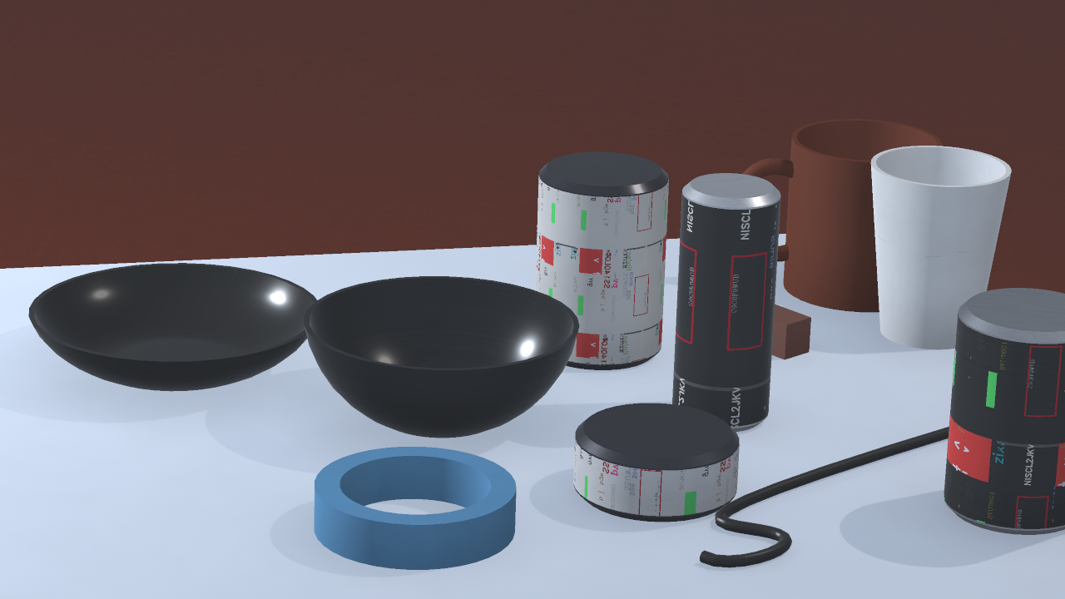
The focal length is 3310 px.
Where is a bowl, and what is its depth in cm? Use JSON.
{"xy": [173, 324], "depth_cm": 191.7}
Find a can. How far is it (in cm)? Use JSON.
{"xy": [605, 253], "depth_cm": 185.9}
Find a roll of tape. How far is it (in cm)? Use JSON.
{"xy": [414, 532], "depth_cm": 161.2}
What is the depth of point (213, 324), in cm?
191.6
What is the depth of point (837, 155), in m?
2.050
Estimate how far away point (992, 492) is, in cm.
167.5
